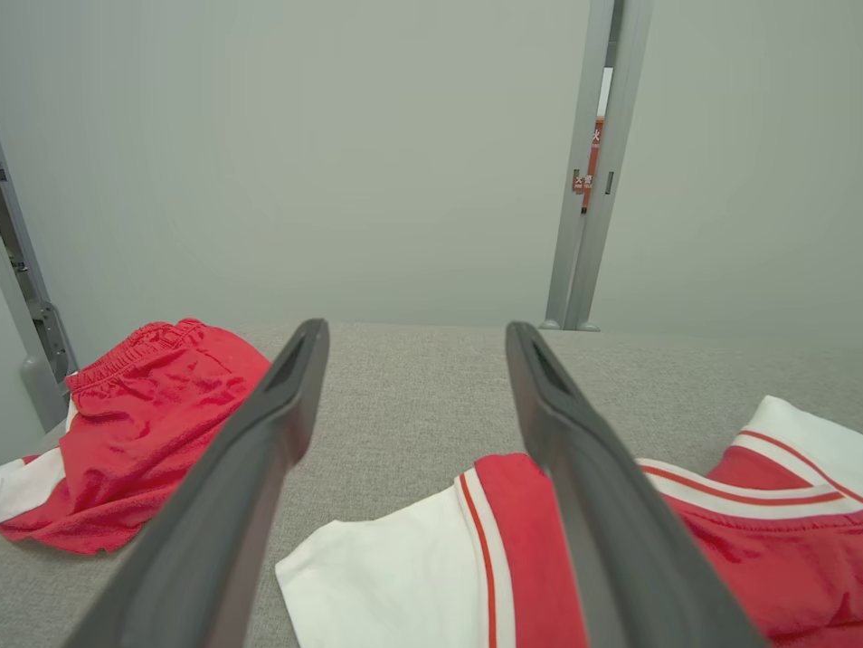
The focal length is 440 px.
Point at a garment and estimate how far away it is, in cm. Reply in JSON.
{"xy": [75, 496], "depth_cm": 23.9}
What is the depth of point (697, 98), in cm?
60.7
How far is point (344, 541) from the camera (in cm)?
23.8
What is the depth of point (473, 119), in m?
0.649
